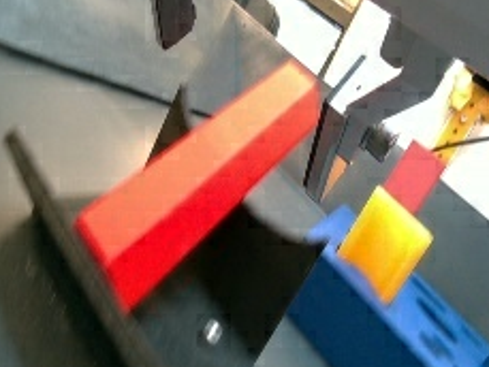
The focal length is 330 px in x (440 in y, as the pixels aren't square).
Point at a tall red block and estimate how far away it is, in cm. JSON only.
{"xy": [142, 229], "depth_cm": 13.8}
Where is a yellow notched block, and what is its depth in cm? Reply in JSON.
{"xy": [385, 242], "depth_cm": 26.6}
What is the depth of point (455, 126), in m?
0.573
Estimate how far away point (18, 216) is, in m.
0.170
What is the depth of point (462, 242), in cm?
50.6
